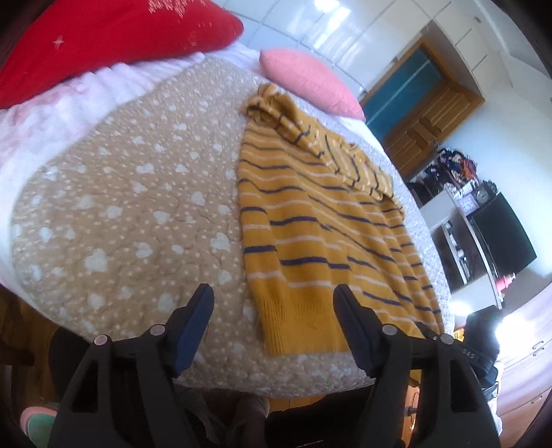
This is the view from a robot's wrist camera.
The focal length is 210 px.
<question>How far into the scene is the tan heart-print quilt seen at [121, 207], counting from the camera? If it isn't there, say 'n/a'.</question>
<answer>~132 mm.</answer>
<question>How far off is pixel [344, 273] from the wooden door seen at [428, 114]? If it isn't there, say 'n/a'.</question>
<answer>~3454 mm.</answer>
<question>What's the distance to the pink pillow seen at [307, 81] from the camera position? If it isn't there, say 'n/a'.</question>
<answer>~551 mm.</answer>
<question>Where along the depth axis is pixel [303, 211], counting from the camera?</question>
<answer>~210 mm.</answer>
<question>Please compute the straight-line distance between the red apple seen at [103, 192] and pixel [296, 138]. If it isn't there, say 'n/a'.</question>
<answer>n/a</answer>
